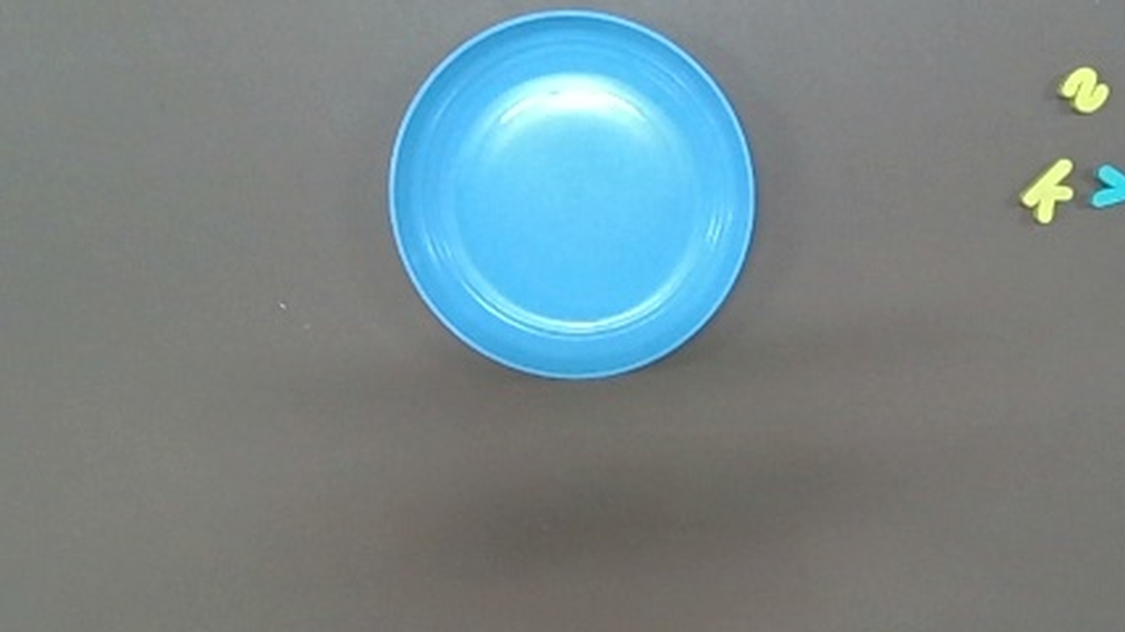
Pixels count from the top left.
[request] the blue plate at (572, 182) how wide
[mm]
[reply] I'd say 197 mm.
